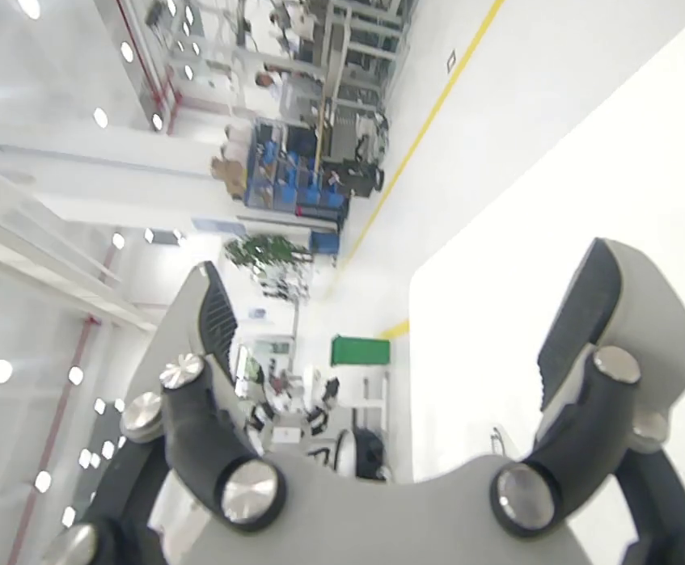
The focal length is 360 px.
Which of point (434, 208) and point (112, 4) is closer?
point (434, 208)

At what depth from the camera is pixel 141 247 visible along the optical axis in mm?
7488

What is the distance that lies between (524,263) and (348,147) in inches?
166.05

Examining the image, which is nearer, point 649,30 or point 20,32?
point 649,30

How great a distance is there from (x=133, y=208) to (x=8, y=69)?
2.040 m

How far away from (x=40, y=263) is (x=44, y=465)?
3323 millimetres

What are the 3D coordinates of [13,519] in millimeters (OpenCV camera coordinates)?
(-4543, 3253, 6230)

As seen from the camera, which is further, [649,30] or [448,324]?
[649,30]

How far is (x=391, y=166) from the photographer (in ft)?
11.633

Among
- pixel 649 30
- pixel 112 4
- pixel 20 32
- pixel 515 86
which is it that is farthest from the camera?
pixel 112 4

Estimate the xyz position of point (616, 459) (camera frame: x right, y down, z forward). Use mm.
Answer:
(50, 32, 63)

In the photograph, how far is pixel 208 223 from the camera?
5723 mm

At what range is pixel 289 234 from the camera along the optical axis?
5867 mm

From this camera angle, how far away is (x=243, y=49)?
4046 millimetres

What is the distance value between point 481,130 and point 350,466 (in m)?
2.441

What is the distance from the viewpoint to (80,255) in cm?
646.2

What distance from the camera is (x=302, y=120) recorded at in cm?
432.9

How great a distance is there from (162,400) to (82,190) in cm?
638.9

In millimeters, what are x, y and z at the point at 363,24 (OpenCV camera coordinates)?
(217, -2636, 3363)

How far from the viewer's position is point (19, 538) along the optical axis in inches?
250.24

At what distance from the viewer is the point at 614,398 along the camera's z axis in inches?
2.58

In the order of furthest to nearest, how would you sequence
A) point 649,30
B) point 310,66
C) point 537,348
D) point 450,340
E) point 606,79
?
point 310,66 > point 606,79 > point 649,30 > point 450,340 > point 537,348

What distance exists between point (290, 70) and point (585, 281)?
490.2 cm
